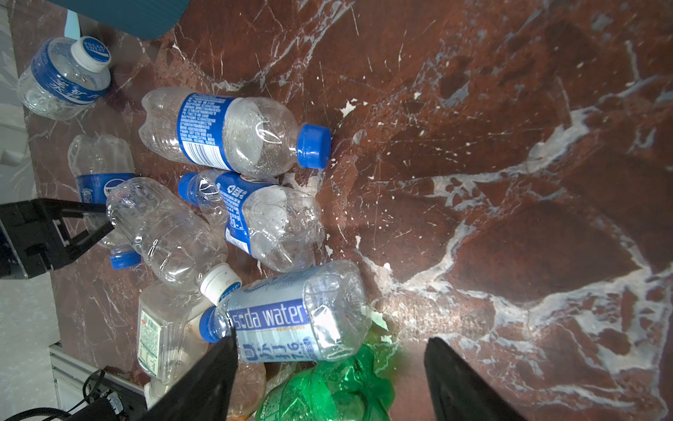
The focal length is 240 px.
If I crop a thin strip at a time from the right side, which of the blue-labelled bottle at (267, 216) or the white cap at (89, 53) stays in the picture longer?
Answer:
the white cap
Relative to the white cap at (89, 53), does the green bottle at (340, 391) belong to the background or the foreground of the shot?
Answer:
the foreground
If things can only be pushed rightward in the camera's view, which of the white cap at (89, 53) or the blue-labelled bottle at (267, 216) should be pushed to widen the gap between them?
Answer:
the blue-labelled bottle
